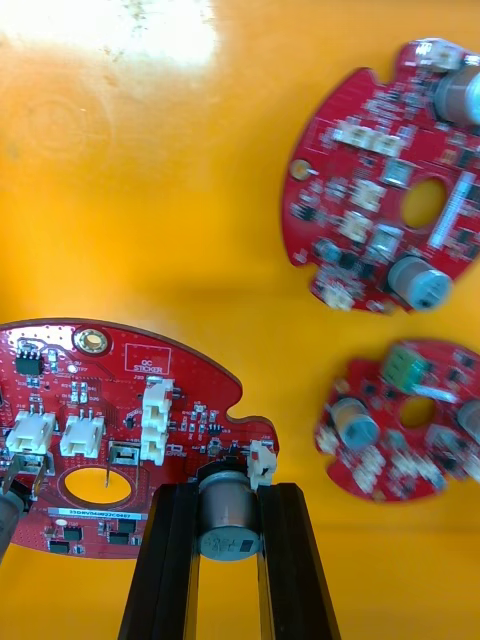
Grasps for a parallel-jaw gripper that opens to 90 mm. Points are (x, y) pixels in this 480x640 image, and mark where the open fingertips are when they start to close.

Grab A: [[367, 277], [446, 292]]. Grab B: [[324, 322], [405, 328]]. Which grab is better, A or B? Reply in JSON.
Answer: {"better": "A", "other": "misses"}

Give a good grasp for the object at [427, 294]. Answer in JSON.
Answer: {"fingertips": [[381, 329], [435, 220]]}

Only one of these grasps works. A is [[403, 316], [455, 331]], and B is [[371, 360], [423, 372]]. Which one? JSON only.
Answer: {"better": "B", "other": "misses"}

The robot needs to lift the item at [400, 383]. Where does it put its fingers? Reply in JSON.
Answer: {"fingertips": [[346, 358], [443, 376]]}

